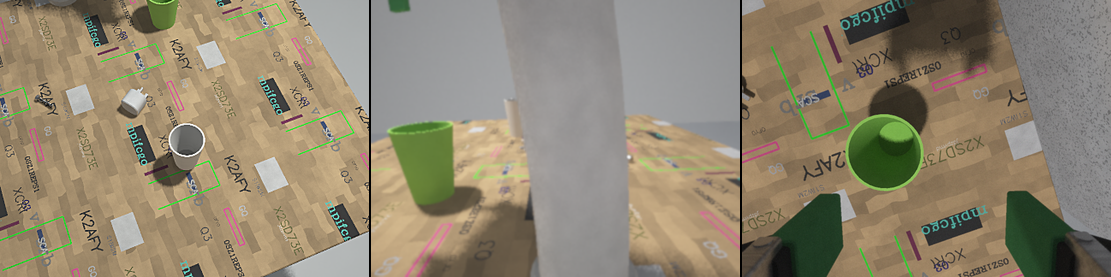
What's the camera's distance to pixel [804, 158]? About 37.0cm.
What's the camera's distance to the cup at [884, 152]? About 36.5cm.
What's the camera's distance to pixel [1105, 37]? About 31.7cm.
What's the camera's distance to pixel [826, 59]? About 35.1cm.
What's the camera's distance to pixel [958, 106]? About 36.3cm.
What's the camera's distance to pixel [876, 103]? About 36.0cm.
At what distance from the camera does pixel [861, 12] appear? About 34.2cm.
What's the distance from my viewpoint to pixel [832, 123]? About 36.3cm.
